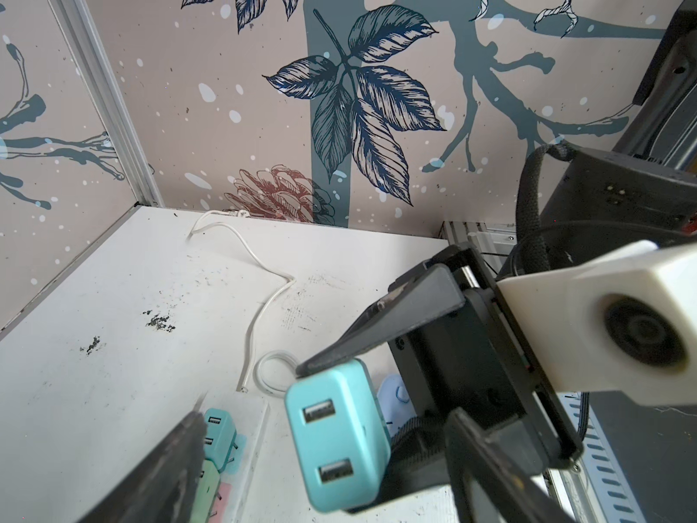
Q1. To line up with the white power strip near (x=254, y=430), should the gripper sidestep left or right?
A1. Left.

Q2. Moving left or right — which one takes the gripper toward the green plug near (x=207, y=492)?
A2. Left.

